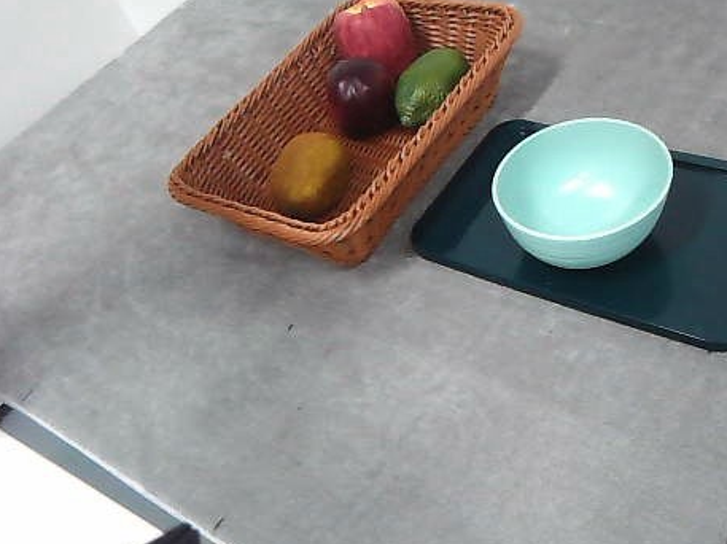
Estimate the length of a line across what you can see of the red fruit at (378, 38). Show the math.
Actual size ≈ 6.2 cm
Edge pixels: (346, 57), (408, 22)
Size in pixels = √((408 − 346)² + (57 − 22)²) = 71 px
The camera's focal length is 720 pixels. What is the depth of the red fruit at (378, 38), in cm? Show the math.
Distance = focal length × actual size / size in pixels = 720 × 6.2 / 71 = 62.9 cm
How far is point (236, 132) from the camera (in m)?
0.61
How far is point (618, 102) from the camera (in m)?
0.61
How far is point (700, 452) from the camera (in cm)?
41.7
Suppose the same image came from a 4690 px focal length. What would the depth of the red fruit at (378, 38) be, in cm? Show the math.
Distance = focal length × actual size / size in pixels = 4690 × 6.2 / 71 = 409.5 cm
